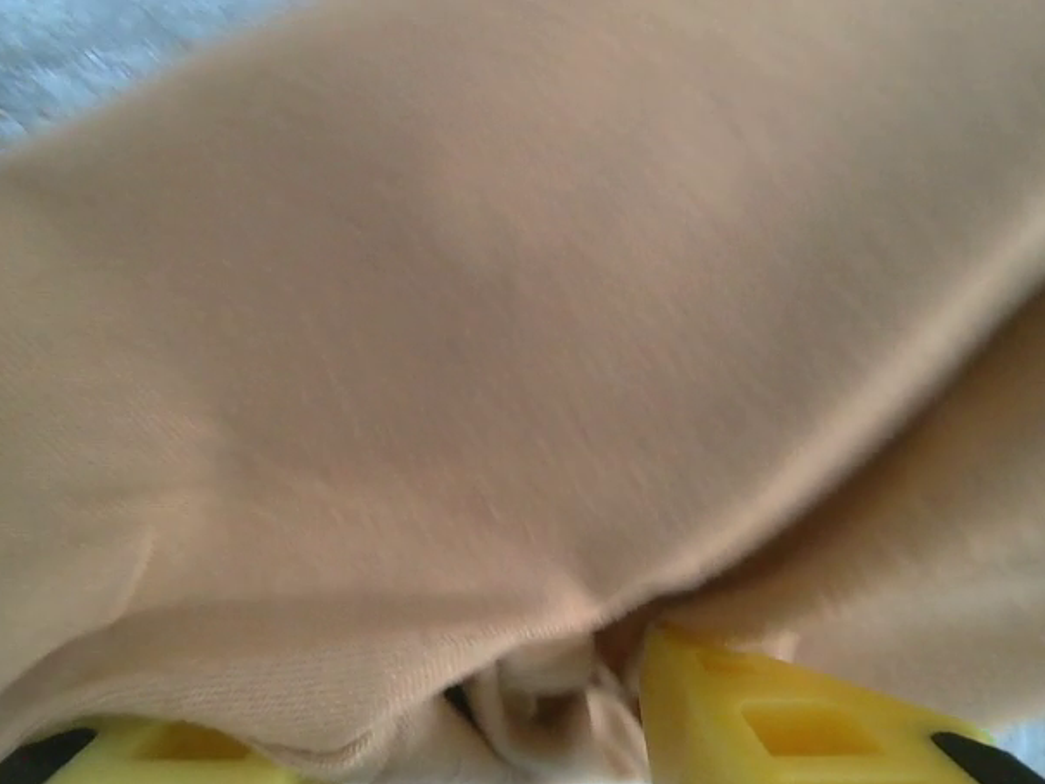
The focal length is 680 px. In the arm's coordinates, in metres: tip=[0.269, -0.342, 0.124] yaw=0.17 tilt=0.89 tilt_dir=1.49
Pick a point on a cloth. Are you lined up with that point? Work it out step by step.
Cloth: pixel (432, 337)
Going straight down, the gripper lands at: (510, 666)
Offset right in the picture ≈ -0.019 m
Offset up in the picture ≈ 0.028 m
Picture right, in the arm's axes = (cos(yaw), sin(yaw)) = (cos(0.17), sin(0.17)) = (0.986, 0.169)
Picture up, in the arm's axes = (-sin(yaw), cos(yaw)) = (-0.169, 0.986)
Move = offset right * picture right + offset up * picture up = -0.019 * (0.986, 0.169) + 0.028 * (-0.169, 0.986) = (-0.023, 0.024) m
Target = tip + move = (0.269, -0.342) + (-0.023, 0.024) = (0.246, -0.318) m
Length of the move = sqrt((-0.023)^2 + 0.024^2) = 0.033 m
Lined up (within 0.02 m)? 0.033 >= 0.02, so no
